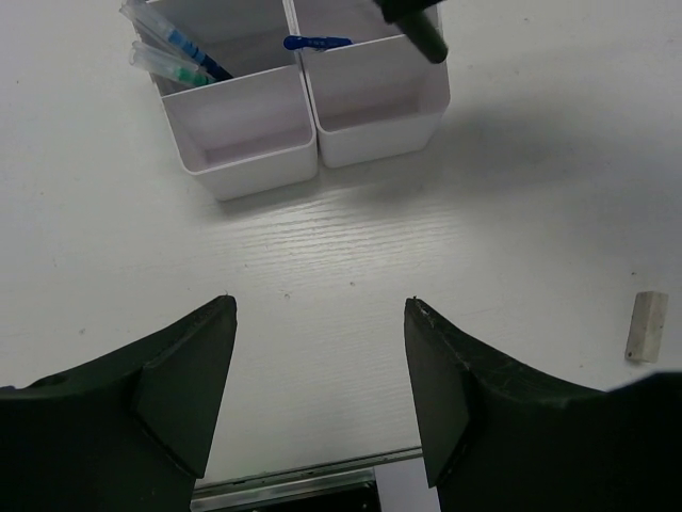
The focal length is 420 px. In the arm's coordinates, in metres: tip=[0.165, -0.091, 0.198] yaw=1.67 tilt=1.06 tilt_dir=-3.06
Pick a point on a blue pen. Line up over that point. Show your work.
Blue pen: at (292, 42)
Going straight down, the gripper lands at: (321, 321)
Offset right in the picture ≈ -0.017 m
Offset up in the picture ≈ 0.164 m
Picture right, in the arm's axes = (cos(yaw), sin(yaw)) = (cos(1.67), sin(1.67)) = (-0.099, 0.995)
Picture up, in the arm's axes = (-sin(yaw), cos(yaw)) = (-0.995, -0.099)
Move = offset right · picture right + offset up · picture up = -0.017 · (-0.099, 0.995) + 0.164 · (-0.995, -0.099) = (-0.161, -0.033) m
New position = tip + move = (0.165, -0.091) + (-0.161, -0.033) = (0.004, -0.124) m
Length of the move = √((-0.161)² + (-0.033)²) = 0.164 m
Lined up already (within 0.02 m)? 0.164 ≥ 0.02, so no
